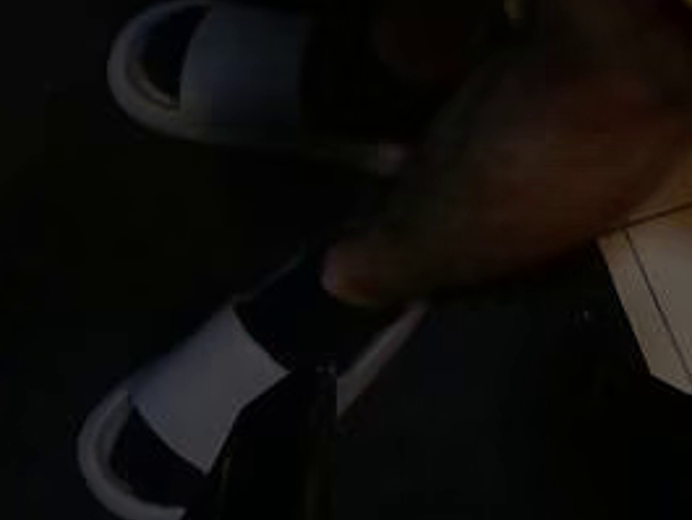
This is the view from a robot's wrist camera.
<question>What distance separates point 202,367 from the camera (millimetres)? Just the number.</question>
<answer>624</answer>
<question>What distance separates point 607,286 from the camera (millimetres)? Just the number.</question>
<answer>793</answer>
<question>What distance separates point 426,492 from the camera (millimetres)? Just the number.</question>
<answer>727</answer>
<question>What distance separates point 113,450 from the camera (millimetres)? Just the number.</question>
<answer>663</answer>
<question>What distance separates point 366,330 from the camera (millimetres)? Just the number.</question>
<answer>626</answer>
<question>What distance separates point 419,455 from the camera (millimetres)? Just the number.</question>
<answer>733</answer>
